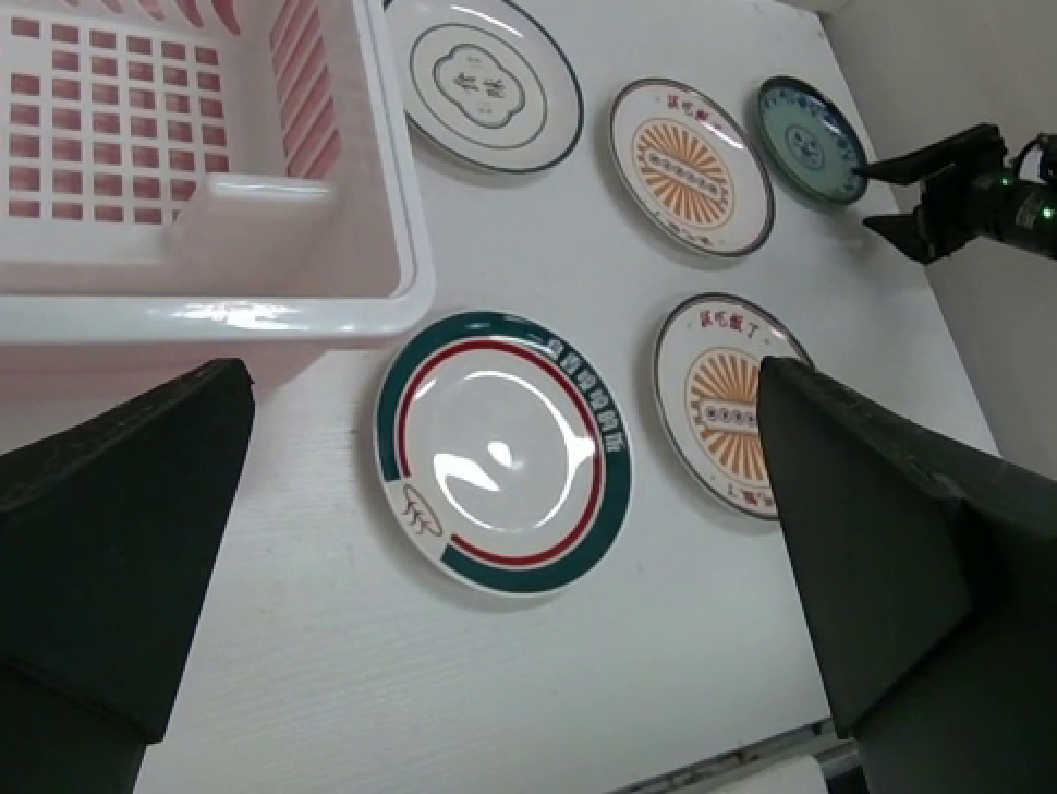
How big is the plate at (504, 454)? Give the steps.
Real size ~ 17.5 cm
Edges: (503, 315), (503, 594)
Size in the image = 594 - 315 = 279 px
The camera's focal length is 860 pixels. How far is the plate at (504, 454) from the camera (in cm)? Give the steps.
Distance = focal length * real size / size in the image = 860 * 17.5 / 279 = 53.9 cm
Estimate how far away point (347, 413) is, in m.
0.494
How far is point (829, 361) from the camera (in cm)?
73.7
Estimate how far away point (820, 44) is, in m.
0.984
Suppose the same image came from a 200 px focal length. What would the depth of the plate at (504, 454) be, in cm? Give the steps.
Distance = focal length * real size / size in the image = 200 * 17.5 / 279 = 12.5 cm
